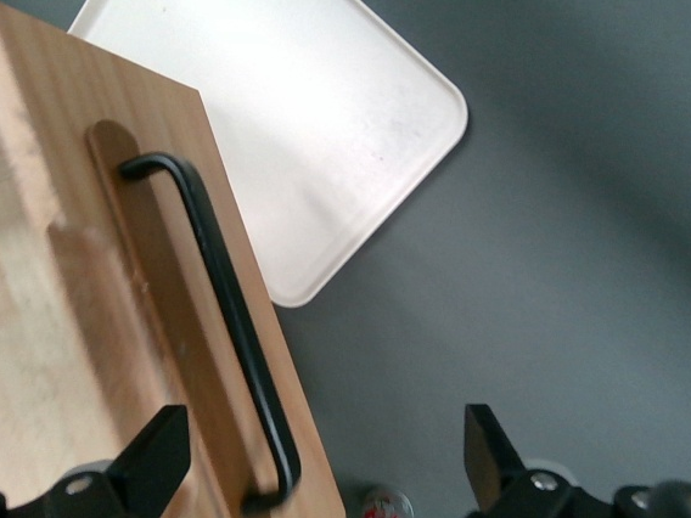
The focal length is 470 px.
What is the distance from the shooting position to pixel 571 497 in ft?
0.30

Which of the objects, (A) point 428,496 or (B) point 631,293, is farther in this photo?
(A) point 428,496

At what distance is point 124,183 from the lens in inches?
7.85

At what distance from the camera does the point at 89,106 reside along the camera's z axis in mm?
198

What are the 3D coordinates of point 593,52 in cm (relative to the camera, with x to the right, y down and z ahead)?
(20.5, -17.1, 38.1)

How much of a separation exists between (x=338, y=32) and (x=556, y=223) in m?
0.26

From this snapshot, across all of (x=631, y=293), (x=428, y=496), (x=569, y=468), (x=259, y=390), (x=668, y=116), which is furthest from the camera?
(x=428, y=496)

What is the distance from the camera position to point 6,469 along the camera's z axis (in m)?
0.33

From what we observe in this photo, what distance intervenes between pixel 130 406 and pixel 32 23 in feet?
0.50

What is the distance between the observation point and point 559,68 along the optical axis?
38.9 cm

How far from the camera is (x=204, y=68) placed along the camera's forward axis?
0.47 meters

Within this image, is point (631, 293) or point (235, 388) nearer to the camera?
point (235, 388)

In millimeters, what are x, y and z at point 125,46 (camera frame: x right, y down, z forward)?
(-230, -222, 486)

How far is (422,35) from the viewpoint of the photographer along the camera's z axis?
41.2 centimetres

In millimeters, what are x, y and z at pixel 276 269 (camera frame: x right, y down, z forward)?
(-70, 10, 482)

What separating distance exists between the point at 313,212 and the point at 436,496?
1.036ft

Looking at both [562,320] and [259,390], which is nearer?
[259,390]

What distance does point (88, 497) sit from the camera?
3.81 inches

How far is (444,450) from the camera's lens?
46.9 cm

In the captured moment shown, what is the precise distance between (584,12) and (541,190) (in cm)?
14.8

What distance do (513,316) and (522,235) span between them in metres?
0.08

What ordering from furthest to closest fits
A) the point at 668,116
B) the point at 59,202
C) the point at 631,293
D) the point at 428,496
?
the point at 428,496 → the point at 631,293 → the point at 668,116 → the point at 59,202

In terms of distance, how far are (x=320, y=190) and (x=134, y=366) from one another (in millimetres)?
306
